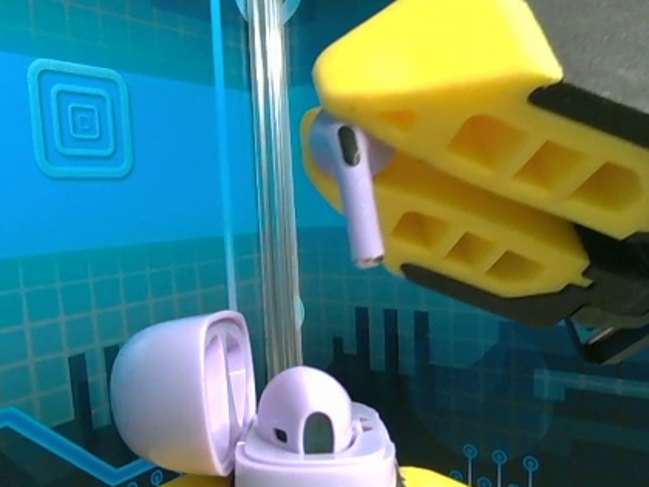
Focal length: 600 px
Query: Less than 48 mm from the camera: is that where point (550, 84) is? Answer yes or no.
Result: No
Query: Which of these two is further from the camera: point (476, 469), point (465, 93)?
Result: Point (476, 469)
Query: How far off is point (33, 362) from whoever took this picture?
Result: 572 mm
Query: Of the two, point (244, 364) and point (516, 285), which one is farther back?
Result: Point (516, 285)
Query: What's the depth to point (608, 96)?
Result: 93 mm
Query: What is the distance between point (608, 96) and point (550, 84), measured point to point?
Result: 9 mm
